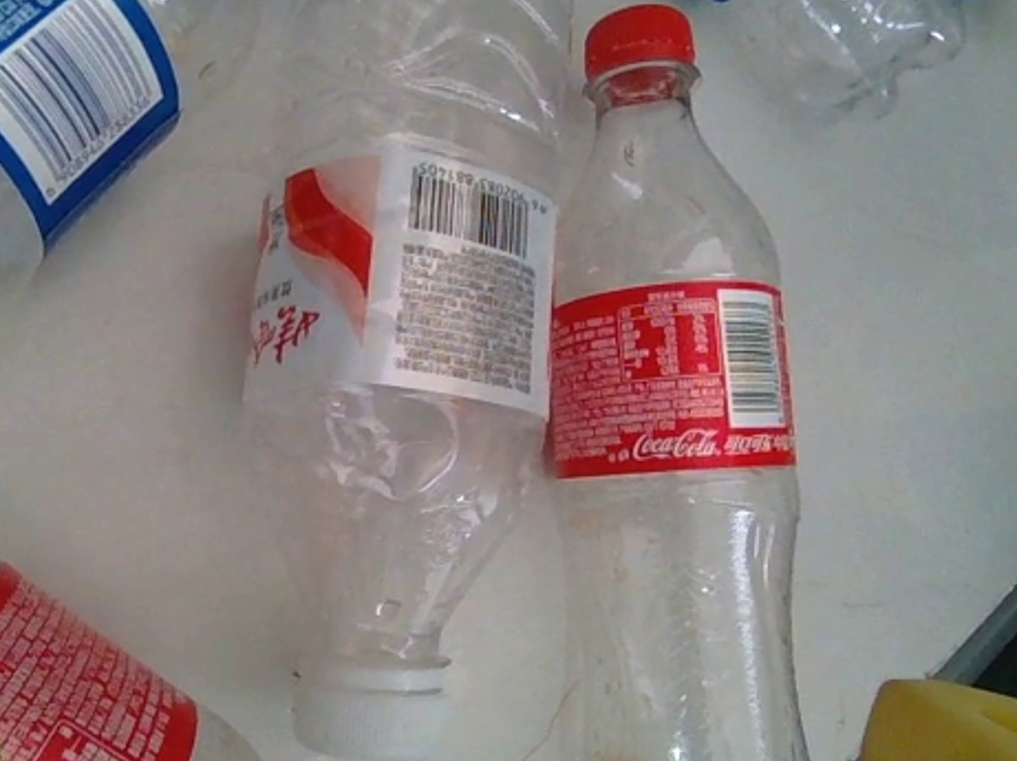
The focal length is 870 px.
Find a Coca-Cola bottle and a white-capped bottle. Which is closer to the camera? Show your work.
Coca-Cola bottle: pixel (676, 521), depth ≈ 20.4 cm
White-capped bottle: pixel (411, 323), depth ≈ 16.7 cm
Compare the depths: 16.7 < 20.4
Answer: white-capped bottle
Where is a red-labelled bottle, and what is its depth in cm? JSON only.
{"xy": [58, 759], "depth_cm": 13.2}
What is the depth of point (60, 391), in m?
0.19
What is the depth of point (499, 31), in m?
0.19
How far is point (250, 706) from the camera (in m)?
0.20
